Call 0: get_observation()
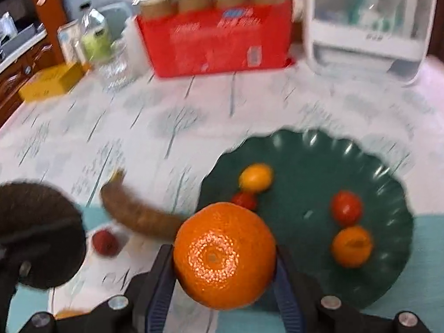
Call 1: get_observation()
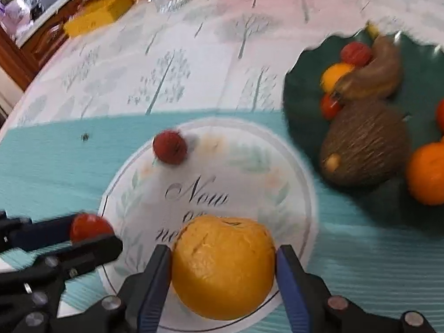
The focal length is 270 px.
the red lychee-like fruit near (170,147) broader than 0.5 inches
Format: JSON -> {"estimate": true}
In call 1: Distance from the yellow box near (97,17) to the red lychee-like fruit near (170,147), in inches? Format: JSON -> {"estimate_in": 21.0}
